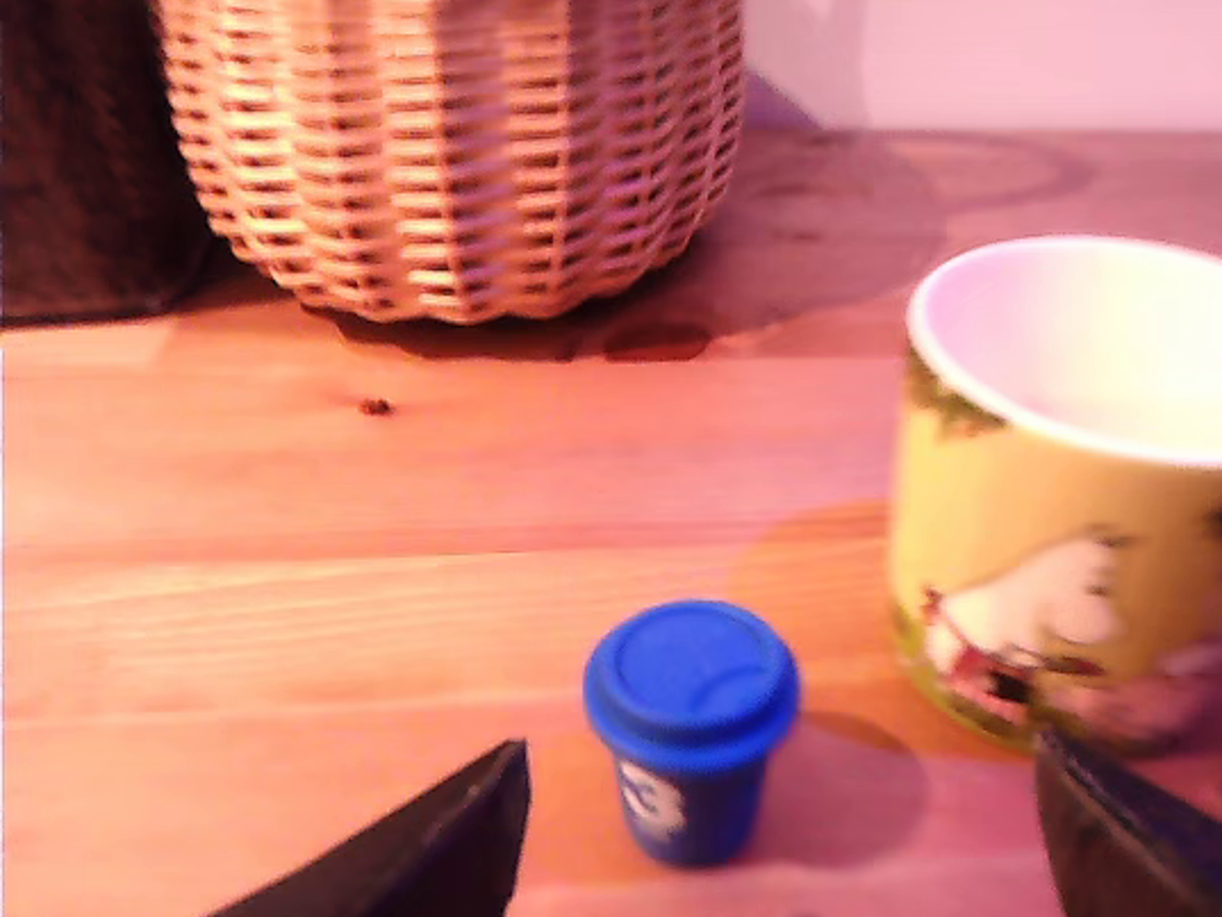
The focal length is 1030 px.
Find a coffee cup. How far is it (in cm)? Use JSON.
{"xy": [1113, 499], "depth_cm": 16.3}
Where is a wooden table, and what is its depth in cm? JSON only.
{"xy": [342, 576], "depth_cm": 24.5}
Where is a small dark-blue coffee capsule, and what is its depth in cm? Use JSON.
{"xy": [688, 729], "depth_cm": 15.6}
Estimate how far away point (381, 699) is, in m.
0.215
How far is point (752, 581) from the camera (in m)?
0.248
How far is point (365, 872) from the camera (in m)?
0.096
